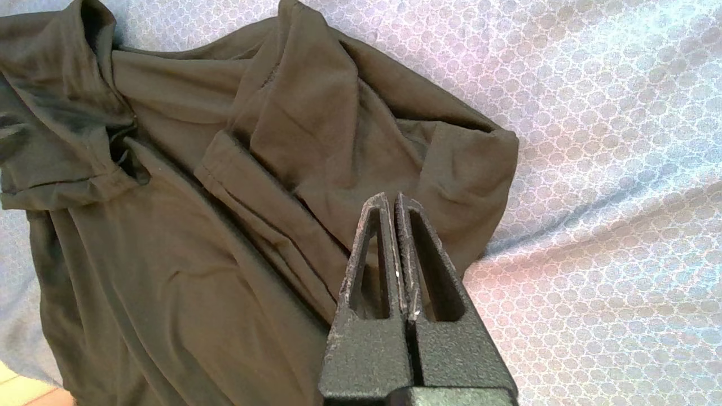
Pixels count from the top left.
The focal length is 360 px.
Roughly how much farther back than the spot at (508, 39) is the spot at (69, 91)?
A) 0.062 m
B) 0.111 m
B) 0.111 m
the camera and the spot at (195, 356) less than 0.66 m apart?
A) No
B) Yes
B) Yes
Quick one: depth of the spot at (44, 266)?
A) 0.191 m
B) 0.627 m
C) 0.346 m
C) 0.346 m
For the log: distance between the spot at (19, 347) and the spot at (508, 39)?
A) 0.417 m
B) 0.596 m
B) 0.596 m
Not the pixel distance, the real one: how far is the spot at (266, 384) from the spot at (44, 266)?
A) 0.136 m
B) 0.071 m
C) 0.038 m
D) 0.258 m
D) 0.258 m
